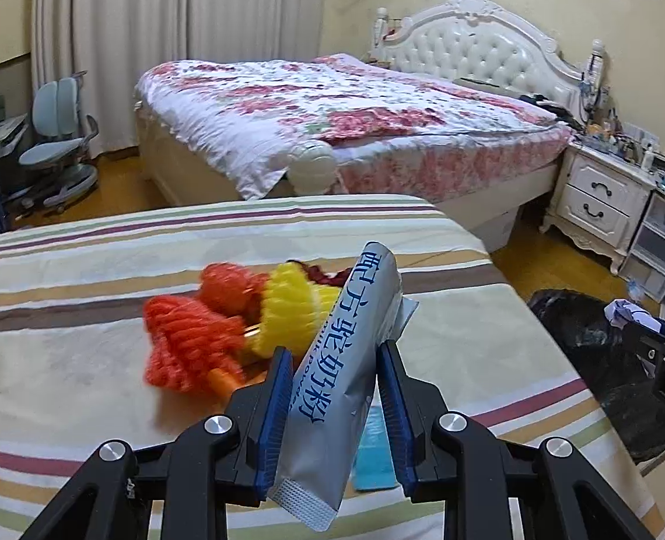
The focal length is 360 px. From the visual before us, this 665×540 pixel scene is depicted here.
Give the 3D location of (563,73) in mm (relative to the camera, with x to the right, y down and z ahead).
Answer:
(1400, -1191, 1589)

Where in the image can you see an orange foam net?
(184, 337)

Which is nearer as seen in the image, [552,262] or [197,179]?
[197,179]

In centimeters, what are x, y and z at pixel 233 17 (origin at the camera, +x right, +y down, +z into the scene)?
(-79.4, -202.0, 226.2)

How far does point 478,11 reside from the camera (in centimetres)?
182.4

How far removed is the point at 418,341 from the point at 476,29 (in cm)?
254.4

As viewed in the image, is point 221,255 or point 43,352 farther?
point 221,255

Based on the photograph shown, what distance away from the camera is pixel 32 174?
1832 mm

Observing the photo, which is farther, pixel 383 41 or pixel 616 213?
pixel 383 41

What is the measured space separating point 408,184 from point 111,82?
242.8 centimetres

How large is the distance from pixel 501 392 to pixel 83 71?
9.372ft

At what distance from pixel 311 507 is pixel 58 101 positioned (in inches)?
100.13

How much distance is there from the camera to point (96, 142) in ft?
7.072

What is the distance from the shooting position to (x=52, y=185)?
5.873 ft

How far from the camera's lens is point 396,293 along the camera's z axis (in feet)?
0.416

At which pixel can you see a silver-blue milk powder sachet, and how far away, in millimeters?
(347,378), 105 millimeters

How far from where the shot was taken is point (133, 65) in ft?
6.609

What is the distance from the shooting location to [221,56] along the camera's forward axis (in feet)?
7.916

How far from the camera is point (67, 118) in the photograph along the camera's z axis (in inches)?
65.44
